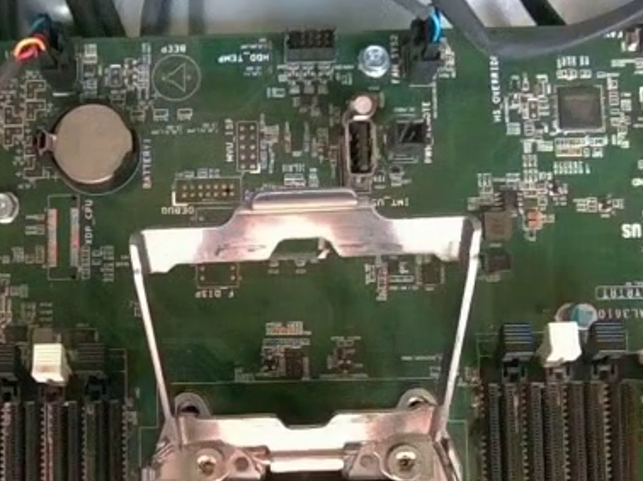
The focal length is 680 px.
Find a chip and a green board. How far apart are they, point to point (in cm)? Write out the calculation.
Chip: at (579, 101), depth ≈ 16.9 cm
Green board: at (301, 335), depth ≈ 16.6 cm
Gap in the image plane ≈ 9.2 cm
Depth gap = 16.9 - 16.6 = 0.3 cm
Total distance = sqrt(gap in the image plane^2 + depth gap^2) = sqrt(9.2^2 + 0.3^2) = 9.2 cm
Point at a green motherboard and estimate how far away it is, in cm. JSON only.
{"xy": [631, 182], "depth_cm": 16.8}
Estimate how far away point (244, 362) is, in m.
0.17
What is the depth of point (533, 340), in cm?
15.4
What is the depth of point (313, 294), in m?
0.17
